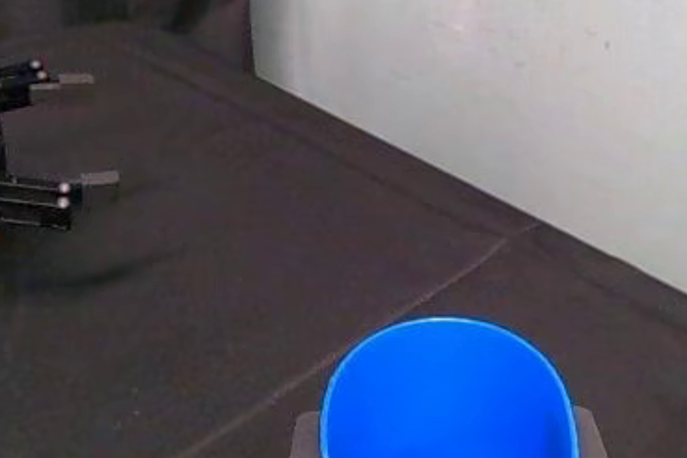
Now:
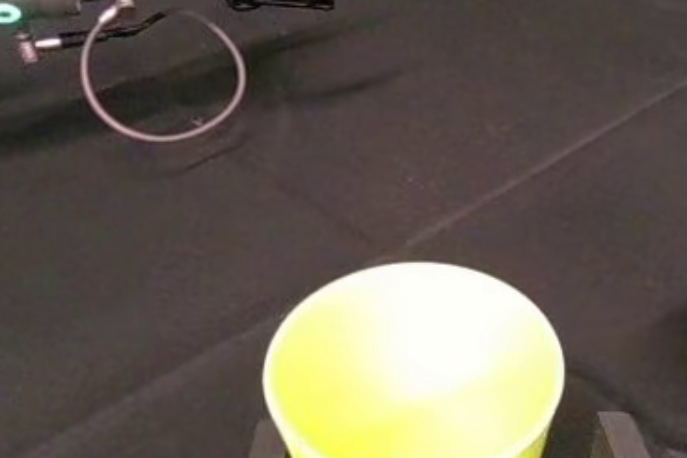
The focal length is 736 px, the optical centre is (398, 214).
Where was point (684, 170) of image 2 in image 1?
hidden
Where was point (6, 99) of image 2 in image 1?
out of view
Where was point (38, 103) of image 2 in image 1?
out of view
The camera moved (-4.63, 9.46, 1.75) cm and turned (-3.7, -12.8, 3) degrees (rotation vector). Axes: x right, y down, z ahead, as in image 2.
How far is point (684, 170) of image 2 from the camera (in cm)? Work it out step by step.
Same point in image 1: hidden, so can't triangulate
Depth by eye ≈ 34.9 cm
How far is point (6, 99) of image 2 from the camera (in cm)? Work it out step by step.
Same point in image 1: out of view, so can't triangulate
Depth by eye ≈ 50.2 cm
